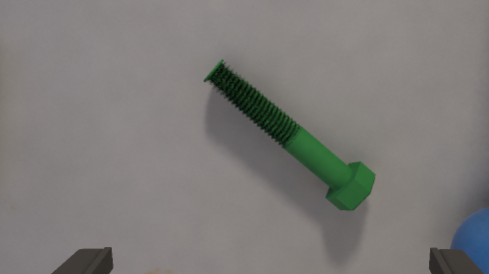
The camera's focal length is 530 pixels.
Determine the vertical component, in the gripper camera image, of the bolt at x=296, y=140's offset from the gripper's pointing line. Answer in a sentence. In the tool frame, the up-or-down offset from the tool line to the bolt at x=296, y=140 is 1.5 cm up.
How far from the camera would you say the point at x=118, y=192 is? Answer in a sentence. The camera is separated from the point at x=118, y=192 by 22.9 cm.
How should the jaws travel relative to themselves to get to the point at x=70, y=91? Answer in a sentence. Relative to the gripper's fingertips, the point at x=70, y=91 is positioned 8.6 cm to the left, 3.2 cm up and 8.2 cm forward.
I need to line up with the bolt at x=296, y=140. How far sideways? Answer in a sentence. Relative to the jaws, the side-to-side position of the bolt at x=296, y=140 is 0.7 cm to the right.
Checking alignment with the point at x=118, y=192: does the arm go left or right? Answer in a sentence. Horizontally, the point at x=118, y=192 is offset from the gripper to the left.
